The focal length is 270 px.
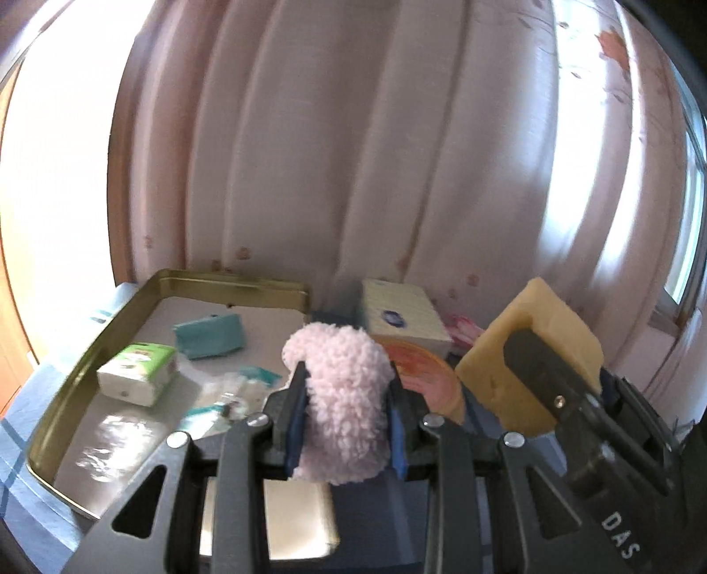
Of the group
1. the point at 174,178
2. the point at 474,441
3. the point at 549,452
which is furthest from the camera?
the point at 174,178

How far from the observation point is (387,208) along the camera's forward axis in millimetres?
306

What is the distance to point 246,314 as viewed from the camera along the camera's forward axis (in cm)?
30.7

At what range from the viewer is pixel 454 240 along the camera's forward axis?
33.4 cm

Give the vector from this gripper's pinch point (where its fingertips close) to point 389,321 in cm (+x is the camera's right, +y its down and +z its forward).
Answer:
(4.4, -1.5, 14.7)

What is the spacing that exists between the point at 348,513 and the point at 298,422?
117 millimetres

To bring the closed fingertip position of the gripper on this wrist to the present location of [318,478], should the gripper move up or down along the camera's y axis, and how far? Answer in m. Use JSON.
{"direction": "down", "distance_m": 0.033}

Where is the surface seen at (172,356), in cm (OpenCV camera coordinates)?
(-14.8, 4.7, 19.3)

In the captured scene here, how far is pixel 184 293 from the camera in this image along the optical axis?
297 millimetres

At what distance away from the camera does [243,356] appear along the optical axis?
0.247 metres

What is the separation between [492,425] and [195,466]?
275 millimetres

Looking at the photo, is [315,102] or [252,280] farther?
[252,280]

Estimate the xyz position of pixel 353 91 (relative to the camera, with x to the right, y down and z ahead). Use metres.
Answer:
(0.007, -0.225, 0.224)

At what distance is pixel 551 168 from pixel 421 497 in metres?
0.414

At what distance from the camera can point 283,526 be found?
119 millimetres

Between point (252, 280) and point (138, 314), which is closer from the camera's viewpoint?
point (138, 314)

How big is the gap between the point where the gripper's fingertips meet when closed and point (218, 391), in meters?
0.095

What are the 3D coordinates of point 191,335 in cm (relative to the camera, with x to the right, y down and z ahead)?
(-14.8, 3.2, 22.5)

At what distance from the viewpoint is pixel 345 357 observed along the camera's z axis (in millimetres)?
102

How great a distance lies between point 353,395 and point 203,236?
284 mm

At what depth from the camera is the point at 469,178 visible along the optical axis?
286mm

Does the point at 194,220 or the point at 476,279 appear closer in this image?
the point at 194,220

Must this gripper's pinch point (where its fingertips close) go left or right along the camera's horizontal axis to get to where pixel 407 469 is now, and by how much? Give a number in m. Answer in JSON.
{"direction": "right", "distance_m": 0.018}

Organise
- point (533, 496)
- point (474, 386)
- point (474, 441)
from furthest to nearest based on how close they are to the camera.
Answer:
point (474, 386) → point (474, 441) → point (533, 496)

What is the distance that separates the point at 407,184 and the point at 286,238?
15.7 cm

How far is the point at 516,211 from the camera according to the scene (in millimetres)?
293

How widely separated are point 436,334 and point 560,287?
12.02 inches
